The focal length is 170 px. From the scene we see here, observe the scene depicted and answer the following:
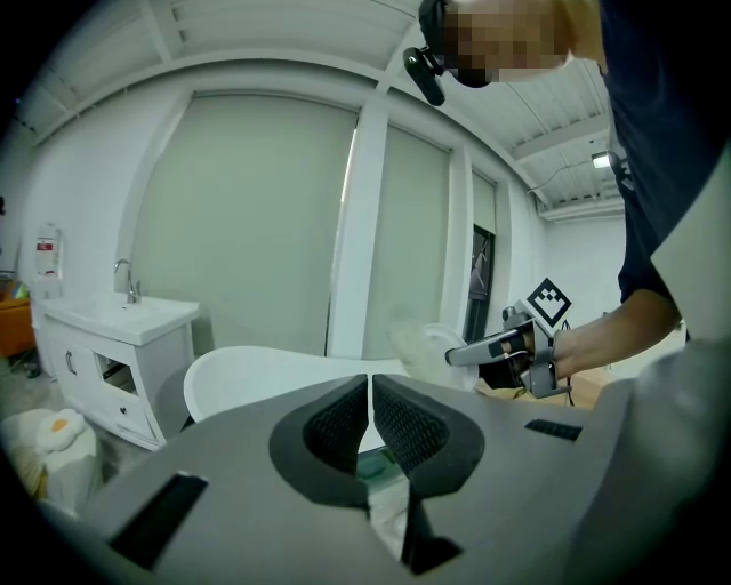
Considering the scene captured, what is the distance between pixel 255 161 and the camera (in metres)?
0.851

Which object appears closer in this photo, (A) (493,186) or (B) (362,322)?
(B) (362,322)

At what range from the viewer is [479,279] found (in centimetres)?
186.2

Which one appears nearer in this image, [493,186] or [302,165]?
[302,165]

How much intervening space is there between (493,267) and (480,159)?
48.33 inches

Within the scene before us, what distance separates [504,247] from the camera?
64.50 inches

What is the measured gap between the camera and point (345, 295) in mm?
1023

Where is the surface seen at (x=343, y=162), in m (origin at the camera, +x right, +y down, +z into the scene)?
(-0.160, -0.923, 1.062)

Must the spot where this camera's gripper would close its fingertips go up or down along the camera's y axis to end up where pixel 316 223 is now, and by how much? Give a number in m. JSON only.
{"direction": "up", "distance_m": 0.493}

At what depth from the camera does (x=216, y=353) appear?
56.7cm

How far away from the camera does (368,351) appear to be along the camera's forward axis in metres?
1.224

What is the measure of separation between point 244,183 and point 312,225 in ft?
1.734

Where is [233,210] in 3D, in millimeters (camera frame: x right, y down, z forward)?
(-808, -495, 847)

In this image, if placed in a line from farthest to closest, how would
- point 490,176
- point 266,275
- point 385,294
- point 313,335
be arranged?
point 490,176 > point 385,294 > point 313,335 > point 266,275

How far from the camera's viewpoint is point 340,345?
3.386 ft

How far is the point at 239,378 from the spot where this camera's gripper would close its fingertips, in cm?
83.5

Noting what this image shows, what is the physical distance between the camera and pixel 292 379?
2.734 feet

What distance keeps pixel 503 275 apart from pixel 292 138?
237.2cm

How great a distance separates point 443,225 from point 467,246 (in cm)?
27.9

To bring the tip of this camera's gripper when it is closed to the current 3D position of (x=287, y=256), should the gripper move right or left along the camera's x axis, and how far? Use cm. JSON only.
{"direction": "left", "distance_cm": 49.2}

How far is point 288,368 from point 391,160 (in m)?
1.623

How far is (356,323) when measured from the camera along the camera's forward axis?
105.8 cm

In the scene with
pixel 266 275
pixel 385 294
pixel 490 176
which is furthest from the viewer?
pixel 490 176

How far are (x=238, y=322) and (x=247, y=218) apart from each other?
0.642 meters

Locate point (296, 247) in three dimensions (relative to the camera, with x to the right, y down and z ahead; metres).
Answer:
(-0.432, -0.276, 1.015)

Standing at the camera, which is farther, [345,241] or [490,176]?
[490,176]

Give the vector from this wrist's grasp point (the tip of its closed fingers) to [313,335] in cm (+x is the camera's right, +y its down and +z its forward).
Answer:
(-35.4, 23.8, 98.8)
